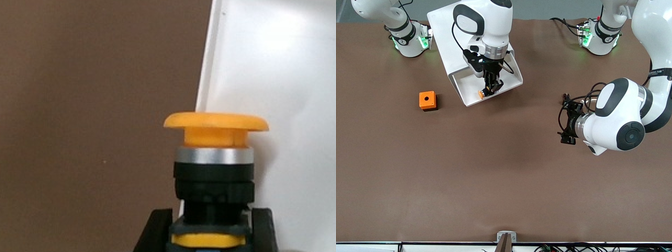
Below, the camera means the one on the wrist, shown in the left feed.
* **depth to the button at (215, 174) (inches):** 5.4
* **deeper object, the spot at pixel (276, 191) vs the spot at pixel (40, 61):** spot at pixel (40, 61)
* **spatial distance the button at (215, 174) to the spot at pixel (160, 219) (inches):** 1.2
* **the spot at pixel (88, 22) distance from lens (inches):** 17.8
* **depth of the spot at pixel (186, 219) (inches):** 5.5
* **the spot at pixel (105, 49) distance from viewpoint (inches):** 17.4
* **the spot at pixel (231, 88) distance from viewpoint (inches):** 6.6
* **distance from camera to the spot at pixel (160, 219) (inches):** 6.1
